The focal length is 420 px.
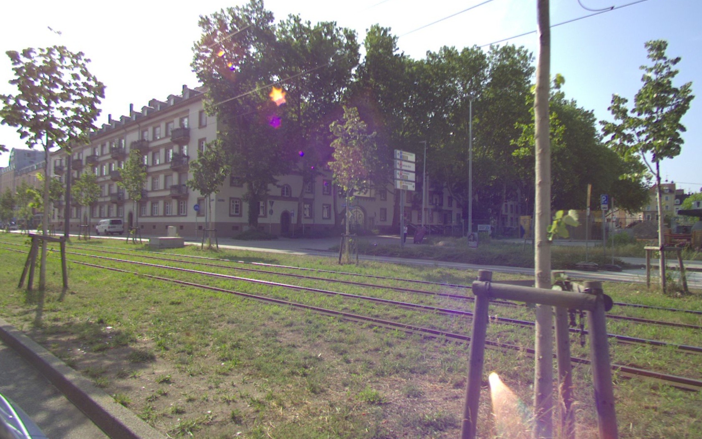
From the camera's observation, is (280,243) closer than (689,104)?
No

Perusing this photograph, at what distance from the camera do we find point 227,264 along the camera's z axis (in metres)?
15.5

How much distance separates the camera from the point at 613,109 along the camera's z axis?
10490 millimetres

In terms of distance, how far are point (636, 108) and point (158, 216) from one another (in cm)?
5206

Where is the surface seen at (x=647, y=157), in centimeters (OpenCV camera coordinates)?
(712, -145, 1008)

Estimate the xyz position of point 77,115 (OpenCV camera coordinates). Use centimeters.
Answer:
(-594, -219, 897)

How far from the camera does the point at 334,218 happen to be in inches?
1945

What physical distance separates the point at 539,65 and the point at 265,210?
4711 cm

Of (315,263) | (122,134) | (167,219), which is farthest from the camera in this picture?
(122,134)

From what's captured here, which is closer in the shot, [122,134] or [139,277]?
[139,277]

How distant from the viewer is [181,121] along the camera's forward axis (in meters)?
48.9

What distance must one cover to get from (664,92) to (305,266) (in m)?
11.1

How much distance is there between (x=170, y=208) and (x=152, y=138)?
10.2m

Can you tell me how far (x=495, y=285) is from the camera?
409 inches

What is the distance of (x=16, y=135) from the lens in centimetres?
813

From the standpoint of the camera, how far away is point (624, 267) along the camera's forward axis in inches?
702

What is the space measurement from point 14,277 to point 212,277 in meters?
4.62

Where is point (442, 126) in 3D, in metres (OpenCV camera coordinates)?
(10.91, -10.75, 49.78)

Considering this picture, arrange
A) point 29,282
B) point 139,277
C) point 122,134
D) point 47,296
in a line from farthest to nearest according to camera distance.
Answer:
point 122,134, point 139,277, point 29,282, point 47,296

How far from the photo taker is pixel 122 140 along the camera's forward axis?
60.8 metres

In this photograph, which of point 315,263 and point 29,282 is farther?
point 315,263

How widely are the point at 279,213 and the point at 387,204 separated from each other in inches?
872

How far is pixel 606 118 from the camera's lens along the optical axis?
10.7m
